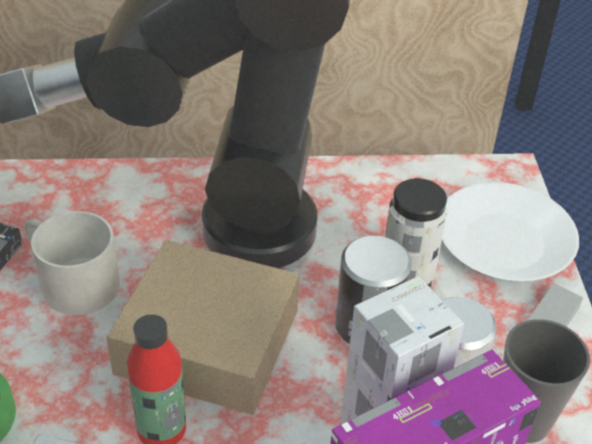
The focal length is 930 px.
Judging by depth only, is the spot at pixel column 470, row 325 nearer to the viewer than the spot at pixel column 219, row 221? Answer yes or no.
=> Yes
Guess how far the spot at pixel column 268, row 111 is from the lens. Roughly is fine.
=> Approximately 97cm.
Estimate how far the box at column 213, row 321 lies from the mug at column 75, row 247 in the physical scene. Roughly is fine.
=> They're about 23cm apart.
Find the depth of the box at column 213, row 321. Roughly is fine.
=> About 96cm.
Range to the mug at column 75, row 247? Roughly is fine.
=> Looks like 109cm.
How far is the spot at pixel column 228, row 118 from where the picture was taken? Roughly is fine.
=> Depth: 108cm.
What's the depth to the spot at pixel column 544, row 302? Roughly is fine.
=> I'd estimate 106cm.
